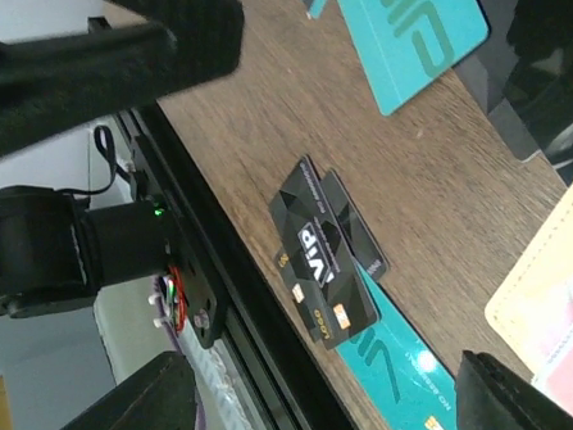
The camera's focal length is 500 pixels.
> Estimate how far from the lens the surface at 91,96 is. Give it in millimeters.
103 mm.
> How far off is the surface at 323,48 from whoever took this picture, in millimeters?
215 mm.
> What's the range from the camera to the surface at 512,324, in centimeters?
15.0 cm.
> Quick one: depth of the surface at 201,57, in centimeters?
10.5 cm.
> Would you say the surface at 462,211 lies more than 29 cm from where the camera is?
Nope.
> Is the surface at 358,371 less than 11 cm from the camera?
Nope.
